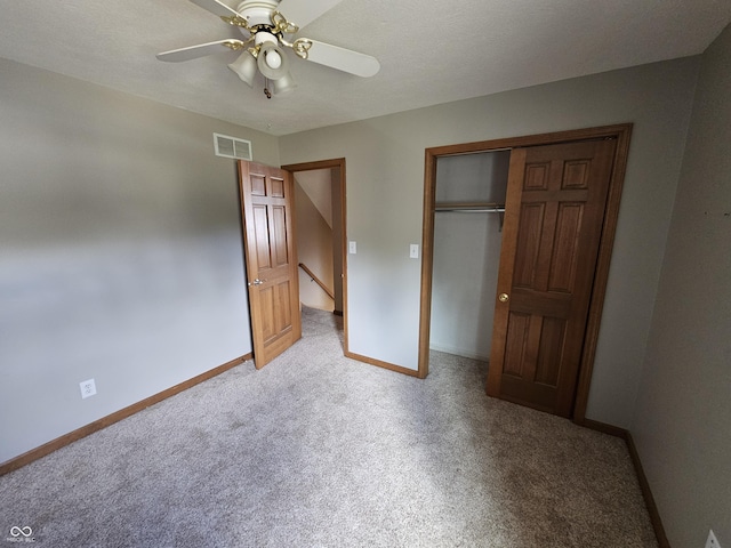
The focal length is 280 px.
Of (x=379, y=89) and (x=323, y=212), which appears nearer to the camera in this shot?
(x=379, y=89)

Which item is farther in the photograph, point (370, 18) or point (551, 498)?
point (551, 498)

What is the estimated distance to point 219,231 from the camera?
2.59 meters

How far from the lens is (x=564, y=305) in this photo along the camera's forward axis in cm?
194

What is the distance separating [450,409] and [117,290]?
264 centimetres

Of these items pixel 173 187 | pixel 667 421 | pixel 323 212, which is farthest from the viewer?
pixel 323 212

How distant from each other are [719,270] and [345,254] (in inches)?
91.4

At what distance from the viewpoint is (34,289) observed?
1680mm

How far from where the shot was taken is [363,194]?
255 centimetres

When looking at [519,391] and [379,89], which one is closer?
[379,89]

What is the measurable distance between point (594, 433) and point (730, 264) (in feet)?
4.70

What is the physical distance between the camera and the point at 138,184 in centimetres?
205

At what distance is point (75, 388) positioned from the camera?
188cm

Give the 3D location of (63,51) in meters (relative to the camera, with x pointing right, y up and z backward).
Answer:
(-1.58, 1.16, -1.45)

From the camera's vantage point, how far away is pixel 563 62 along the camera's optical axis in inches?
60.4

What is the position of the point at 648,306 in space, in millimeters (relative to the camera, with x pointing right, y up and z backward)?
(1738, -200, -1712)

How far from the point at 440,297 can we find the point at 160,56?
2755 millimetres

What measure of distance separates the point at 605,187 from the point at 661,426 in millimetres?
1348

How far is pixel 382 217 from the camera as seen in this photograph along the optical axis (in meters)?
2.51

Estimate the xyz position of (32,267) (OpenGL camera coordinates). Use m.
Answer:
(-1.99, 0.04, -1.66)

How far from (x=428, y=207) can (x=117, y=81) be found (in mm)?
2276

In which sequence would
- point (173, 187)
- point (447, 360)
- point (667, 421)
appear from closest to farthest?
point (667, 421), point (173, 187), point (447, 360)

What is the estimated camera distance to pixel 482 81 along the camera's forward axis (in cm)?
177
